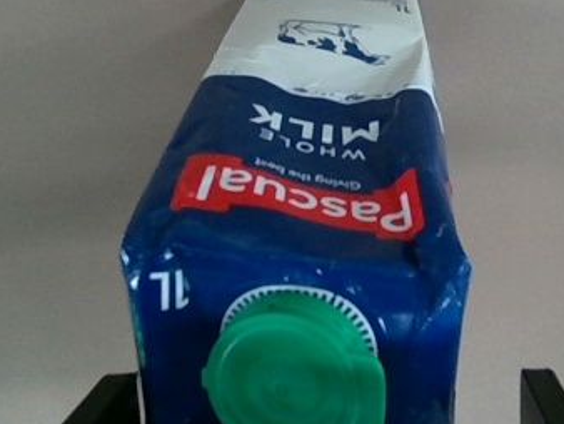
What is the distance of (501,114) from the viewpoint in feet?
1.003

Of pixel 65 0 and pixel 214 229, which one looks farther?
pixel 65 0

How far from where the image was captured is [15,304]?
1.274 feet

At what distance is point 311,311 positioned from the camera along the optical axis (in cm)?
12.5

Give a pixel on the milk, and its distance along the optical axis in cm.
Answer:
(312, 192), 14.9 cm

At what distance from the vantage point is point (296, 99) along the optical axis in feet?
0.618

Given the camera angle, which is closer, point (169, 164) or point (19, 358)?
point (169, 164)

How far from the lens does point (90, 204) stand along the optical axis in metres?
0.350

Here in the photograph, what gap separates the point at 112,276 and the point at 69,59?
124mm

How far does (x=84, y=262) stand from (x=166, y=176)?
235 mm

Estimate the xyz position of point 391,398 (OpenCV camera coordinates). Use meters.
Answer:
(0.022, 0.037, 0.131)

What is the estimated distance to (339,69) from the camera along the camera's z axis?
8.12 inches

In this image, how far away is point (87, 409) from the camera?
0.463ft

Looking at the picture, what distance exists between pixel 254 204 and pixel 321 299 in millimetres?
27

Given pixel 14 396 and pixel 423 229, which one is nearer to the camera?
pixel 423 229

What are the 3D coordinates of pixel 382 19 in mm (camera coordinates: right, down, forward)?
(39, -75, 241)

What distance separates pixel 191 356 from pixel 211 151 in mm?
48

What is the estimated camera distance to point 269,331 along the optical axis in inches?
4.89
